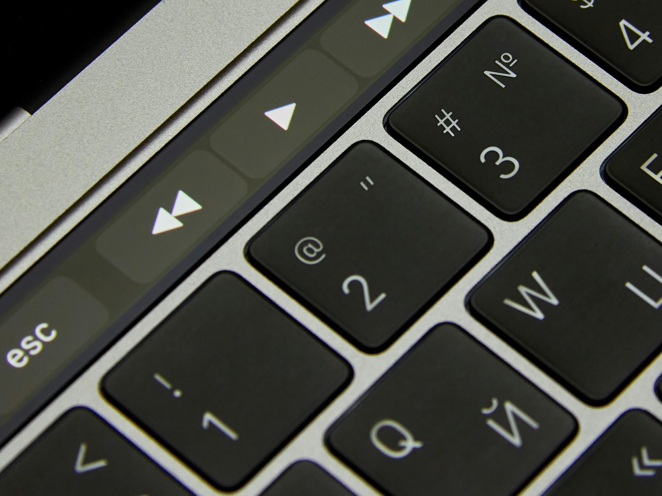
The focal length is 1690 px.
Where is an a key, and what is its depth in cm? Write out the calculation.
Pixel: (226, 379)
Endpoints: (110, 397), (346, 364)
Span in the image = sqrt((346 - 110)^2 + (397 - 364)^2) = 238 px
Physical span: about 1.9 cm
Distance = focal length * physical span / span in the image = 1690 * 1.9 / 238 = 13.5 cm
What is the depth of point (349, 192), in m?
0.144
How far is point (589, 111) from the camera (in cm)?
14.7
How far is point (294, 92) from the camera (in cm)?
14.9
